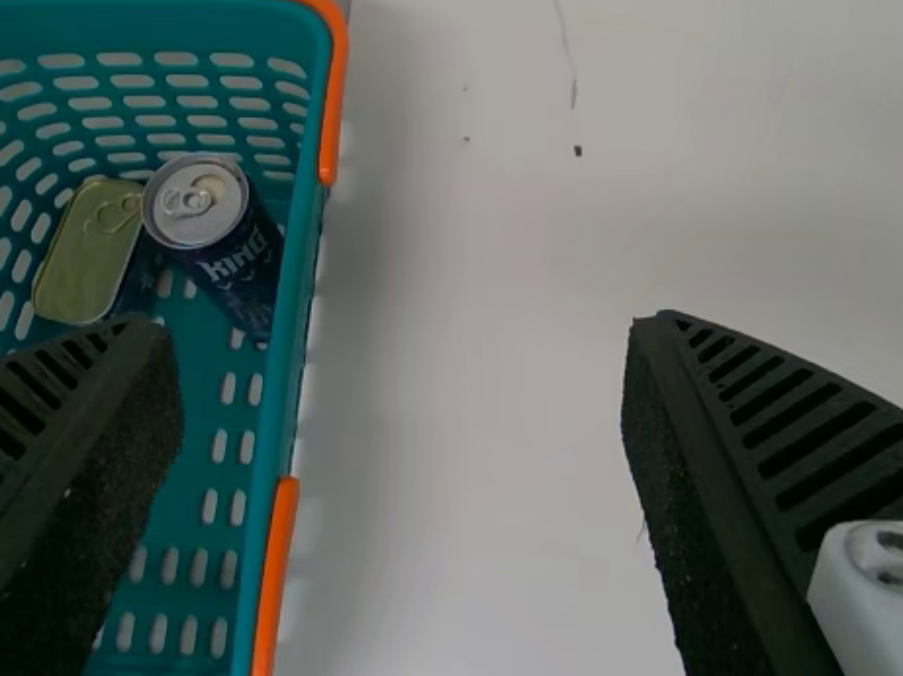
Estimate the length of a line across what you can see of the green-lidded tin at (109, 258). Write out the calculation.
Actual size ≈ 6.9 cm
Opposite edges: (53, 235), (152, 276)
Size in pixels = √((152 - 53)² + (276 - 235)²) = 107 px
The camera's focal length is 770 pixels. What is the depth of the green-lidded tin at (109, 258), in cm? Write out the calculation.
Distance from the camera = focal length × actual size / size in pixels = 770 × 6.9 / 107 = 49.7 cm
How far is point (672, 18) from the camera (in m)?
0.42
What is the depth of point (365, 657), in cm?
31.1
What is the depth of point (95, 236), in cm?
49.5
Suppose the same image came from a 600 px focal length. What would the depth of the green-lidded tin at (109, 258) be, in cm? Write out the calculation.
Distance from the camera = focal length × actual size / size in pixels = 600 × 6.9 / 107 = 38.7 cm
